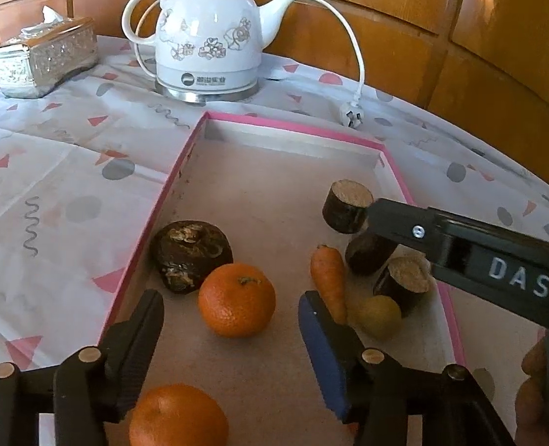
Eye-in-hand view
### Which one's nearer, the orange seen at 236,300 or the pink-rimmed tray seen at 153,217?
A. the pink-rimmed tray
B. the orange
B

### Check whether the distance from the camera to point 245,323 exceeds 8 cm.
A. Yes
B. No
A

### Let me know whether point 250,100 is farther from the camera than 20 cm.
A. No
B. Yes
B

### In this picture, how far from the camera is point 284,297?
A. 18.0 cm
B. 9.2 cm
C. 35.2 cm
A

